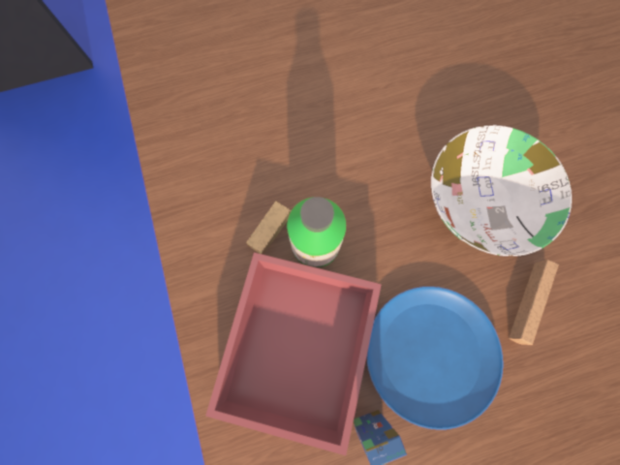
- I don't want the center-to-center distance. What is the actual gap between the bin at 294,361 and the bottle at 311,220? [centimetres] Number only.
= 0.8
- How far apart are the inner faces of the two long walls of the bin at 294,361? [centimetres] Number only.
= 12.5
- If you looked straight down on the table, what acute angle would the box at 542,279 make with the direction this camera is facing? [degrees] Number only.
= 27
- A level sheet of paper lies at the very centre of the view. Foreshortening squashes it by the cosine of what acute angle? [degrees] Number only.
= 14
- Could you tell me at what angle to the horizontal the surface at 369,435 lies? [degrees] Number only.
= 90
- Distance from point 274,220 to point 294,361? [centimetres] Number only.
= 16.5
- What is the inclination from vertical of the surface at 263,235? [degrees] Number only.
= 90
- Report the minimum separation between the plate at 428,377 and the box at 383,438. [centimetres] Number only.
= 1.0
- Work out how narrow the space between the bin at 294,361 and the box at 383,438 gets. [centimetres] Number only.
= 0.8
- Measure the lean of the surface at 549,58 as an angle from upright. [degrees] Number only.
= 90
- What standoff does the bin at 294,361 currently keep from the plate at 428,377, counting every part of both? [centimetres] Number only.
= 0.4
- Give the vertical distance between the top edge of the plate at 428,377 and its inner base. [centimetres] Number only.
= 1.1
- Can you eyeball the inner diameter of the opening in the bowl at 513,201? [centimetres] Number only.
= 15.5
